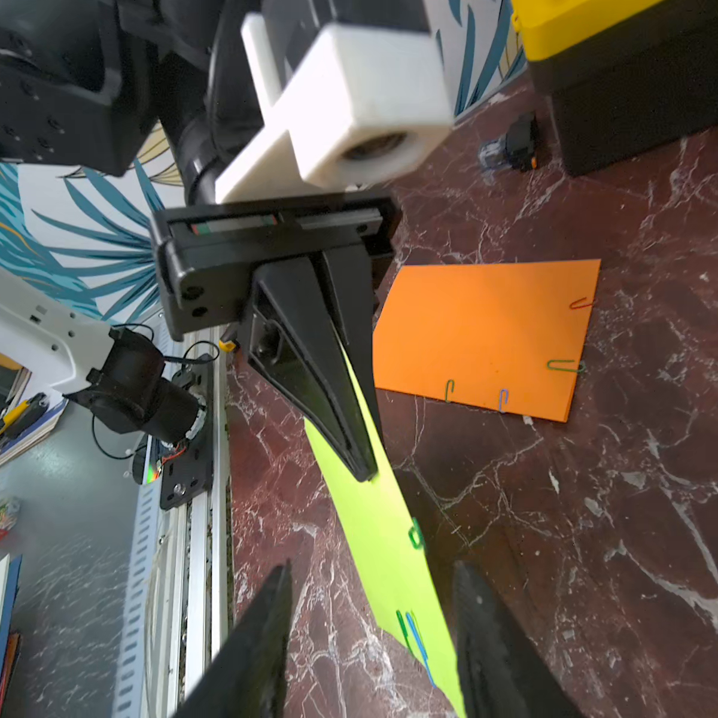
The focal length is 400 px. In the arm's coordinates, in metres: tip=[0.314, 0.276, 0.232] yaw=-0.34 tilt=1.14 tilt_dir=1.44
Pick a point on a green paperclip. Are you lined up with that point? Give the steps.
Green paperclip: at (417, 534)
Spot straight below the gripper: (443, 612)
Error right in the picture ≈ -0.002 m
Error up in the picture ≈ 0.020 m
Picture right, in the arm's axes = (cos(yaw), sin(yaw)) = (cos(-0.34), sin(-0.34)) = (0.943, -0.333)
Picture up, in the arm's axes = (-sin(yaw), cos(yaw)) = (0.333, 0.943)
Move = error right × picture right + error up × picture up = -0.002 × (0.943, -0.333) + 0.020 × (0.333, 0.943) = (0.005, 0.020) m
Goal = tip + move = (0.314, 0.276) + (0.005, 0.020) = (0.319, 0.296) m
Distance to move = √(0.005² + 0.020²) = 0.021 m
Lined up (within 0.02 m)? 0.021 ≥ 0.02, so no
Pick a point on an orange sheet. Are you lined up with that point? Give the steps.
Orange sheet: at (484, 335)
Spot straight below the gripper: (443, 612)
Error right in the picture ≈ 0.016 m
Error up in the picture ≈ 0.223 m
Picture right, in the arm's axes = (cos(yaw), sin(yaw)) = (cos(-0.34), sin(-0.34)) = (0.943, -0.333)
Picture up, in the arm's axes = (-sin(yaw), cos(yaw)) = (0.333, 0.943)
Move = error right × picture right + error up × picture up = 0.016 × (0.943, -0.333) + 0.223 × (0.333, 0.943) = (0.089, 0.205) m
Goal = tip + move = (0.314, 0.276) + (0.089, 0.205) = (0.403, 0.481) m
Distance to move = √(0.089² + 0.205²) = 0.223 m
Lined up (within 0.02 m)? 0.223 ≥ 0.02, so no
